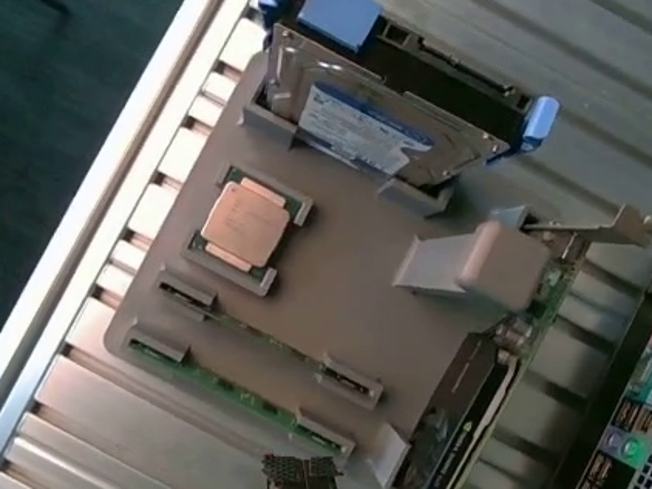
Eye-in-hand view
> Find the real distance, not the image one, between the spot at (x=519, y=304) and the spot at (x=475, y=304). No need to be exact.
141 mm
> In terms of distance to the camera, which is greater: the spot at (x=413, y=369) or the spot at (x=519, y=304)?
the spot at (x=413, y=369)
> I'd like to know the distance between the spot at (x=291, y=126) and the spot at (x=458, y=163). No need to be exact.
101 mm
> I want to know how far the spot at (x=413, y=369) is from the spot at (x=560, y=56). No need to be exact.
223 mm
